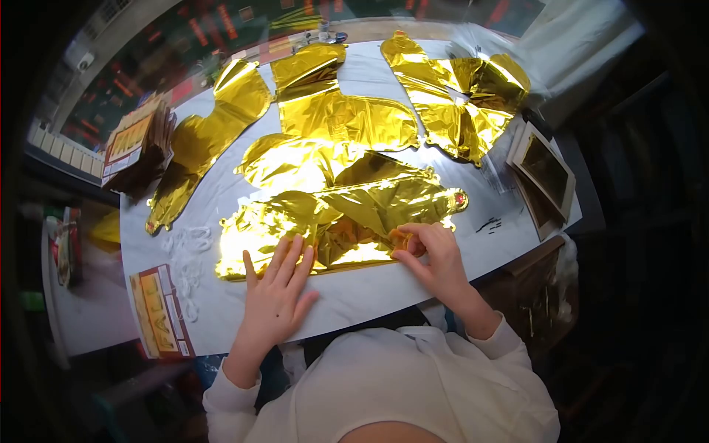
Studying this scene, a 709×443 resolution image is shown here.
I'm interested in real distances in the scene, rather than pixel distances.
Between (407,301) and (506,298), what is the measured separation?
577 millimetres

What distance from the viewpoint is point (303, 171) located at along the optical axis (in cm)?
36.5

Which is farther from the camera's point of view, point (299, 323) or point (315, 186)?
point (315, 186)

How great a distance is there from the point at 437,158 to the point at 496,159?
14.0cm

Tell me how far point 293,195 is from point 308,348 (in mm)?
355

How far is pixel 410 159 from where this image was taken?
38.4 centimetres

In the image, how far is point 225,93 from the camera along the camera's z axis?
377mm

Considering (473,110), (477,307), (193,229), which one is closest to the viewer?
(477,307)

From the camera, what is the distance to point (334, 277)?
0.350m

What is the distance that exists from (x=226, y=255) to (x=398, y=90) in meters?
0.463

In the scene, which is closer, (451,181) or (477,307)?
(477,307)

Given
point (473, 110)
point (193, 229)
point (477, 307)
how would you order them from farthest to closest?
point (473, 110) → point (193, 229) → point (477, 307)

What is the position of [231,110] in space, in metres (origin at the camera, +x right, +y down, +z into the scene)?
(-0.279, -0.265, 0.372)

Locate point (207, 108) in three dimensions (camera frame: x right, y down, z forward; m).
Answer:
(-0.356, -0.292, 0.371)

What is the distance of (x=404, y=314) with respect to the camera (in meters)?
0.498

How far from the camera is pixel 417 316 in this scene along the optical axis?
1.661 ft

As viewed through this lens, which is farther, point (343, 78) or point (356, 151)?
point (343, 78)

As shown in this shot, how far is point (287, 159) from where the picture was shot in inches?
14.32

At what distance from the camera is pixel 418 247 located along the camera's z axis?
0.351m

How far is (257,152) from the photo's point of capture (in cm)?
36.8

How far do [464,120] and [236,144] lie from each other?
1.521 ft

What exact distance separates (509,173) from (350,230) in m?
0.352

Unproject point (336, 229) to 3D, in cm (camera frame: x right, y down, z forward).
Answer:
(-4.0, -0.9, 35.2)
